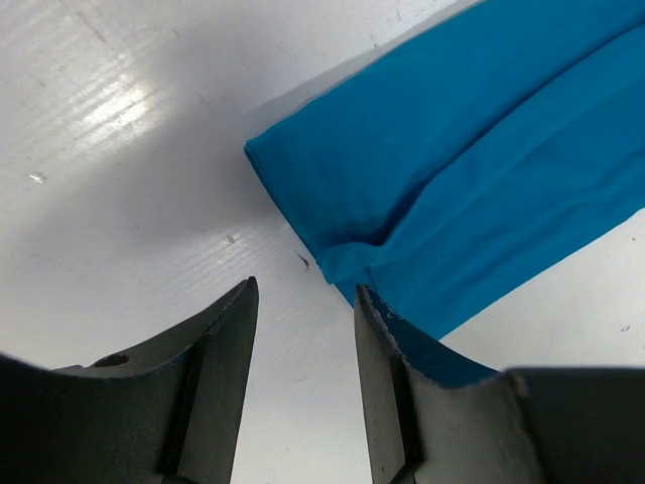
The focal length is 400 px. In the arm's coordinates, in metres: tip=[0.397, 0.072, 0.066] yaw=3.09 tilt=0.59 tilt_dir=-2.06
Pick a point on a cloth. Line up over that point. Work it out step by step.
Cloth: pixel (480, 153)
Going straight down, the gripper lands at: (280, 242)
Error right in the image ≈ 0.099 m
Error up in the image ≈ 0.043 m
Image right, in the arm's axes = (cos(yaw), sin(yaw)) = (cos(3.09), sin(3.09)) = (-0.999, 0.052)
Image up, in the arm's axes = (-sin(yaw), cos(yaw)) = (-0.052, -0.999)
Move = error right × image right + error up × image up = 0.099 × (-0.999, 0.052) + 0.043 × (-0.052, -0.999) = (-0.101, -0.038) m
Goal = tip + move = (0.397, 0.072) + (-0.101, -0.038) = (0.296, 0.034) m
Distance to move = √((-0.101)² + (-0.038)²) = 0.108 m
Lined up to begin with (within 0.02 m)? 0.108 ≥ 0.02, so no
